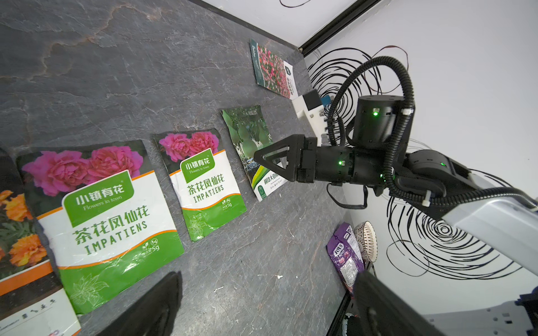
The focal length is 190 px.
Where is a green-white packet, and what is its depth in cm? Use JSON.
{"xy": [193, 153], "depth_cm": 28.7}
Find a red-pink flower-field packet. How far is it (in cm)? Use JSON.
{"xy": [96, 202], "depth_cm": 19.5}
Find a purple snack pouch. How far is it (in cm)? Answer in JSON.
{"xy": [342, 245], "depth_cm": 53.2}
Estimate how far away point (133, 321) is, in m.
0.062
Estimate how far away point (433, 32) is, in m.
0.496
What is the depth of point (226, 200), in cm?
31.2
